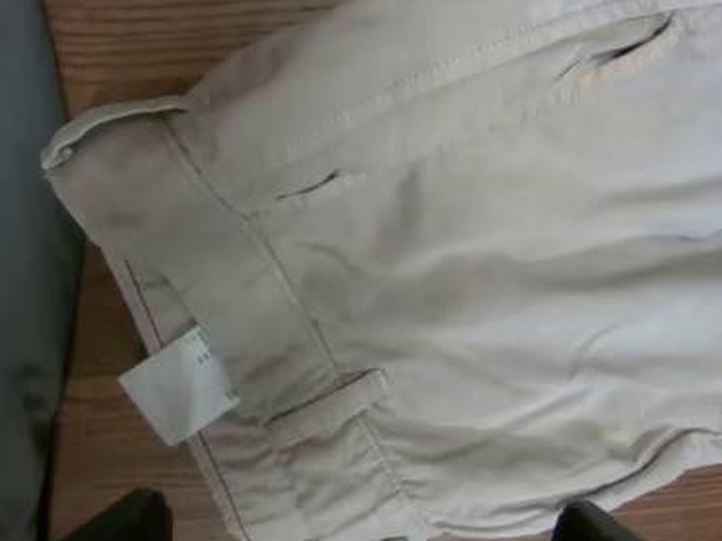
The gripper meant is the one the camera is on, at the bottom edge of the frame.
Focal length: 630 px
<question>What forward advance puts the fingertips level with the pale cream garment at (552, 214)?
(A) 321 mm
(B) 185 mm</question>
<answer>B</answer>
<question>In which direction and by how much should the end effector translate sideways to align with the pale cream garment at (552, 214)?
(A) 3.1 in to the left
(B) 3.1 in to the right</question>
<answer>B</answer>
